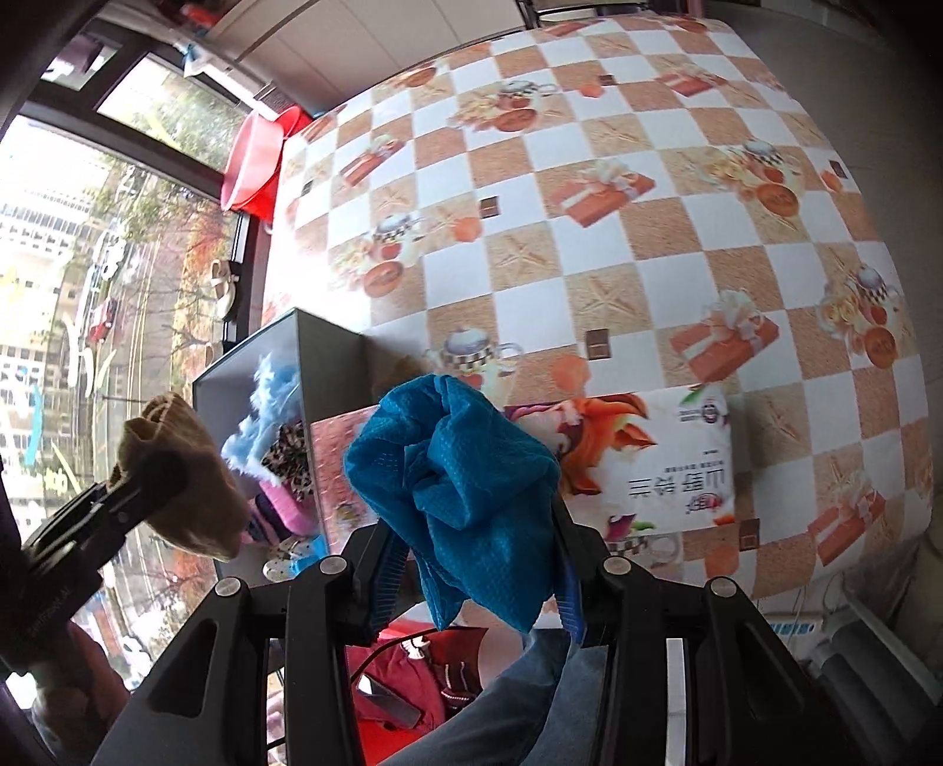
Would a 6 centimeters gap between the fingers be wide enough for the blue cloth at pixel (x=466, y=495)?

Yes.

Quick one: in the image, is the blue cloth at pixel (x=466, y=495) right of the white printed packet or left of it?

left

The white printed packet stays put while the blue cloth at pixel (x=466, y=495) is moved to it. Is that move closer to the camera or farther from the camera?

farther

